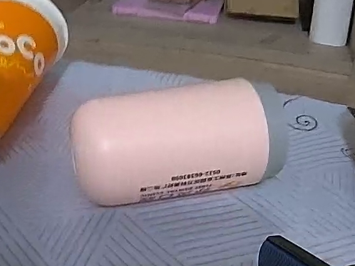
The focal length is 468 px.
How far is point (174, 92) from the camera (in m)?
0.257
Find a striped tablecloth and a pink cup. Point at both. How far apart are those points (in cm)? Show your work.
Striped tablecloth: at (51, 254), depth: about 24.0 cm
Pink cup: at (176, 141), depth: about 24.2 cm
Difference across the image: about 8.9 cm
Depth difference = 24.2 - 24.0 = 0.2 cm
Straight-line distance = sqrt(difference across the image^2 + depth difference^2) = sqrt(8.9^2 + 0.2^2) = 8.9 cm
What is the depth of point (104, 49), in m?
0.693
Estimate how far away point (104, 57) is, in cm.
69.9
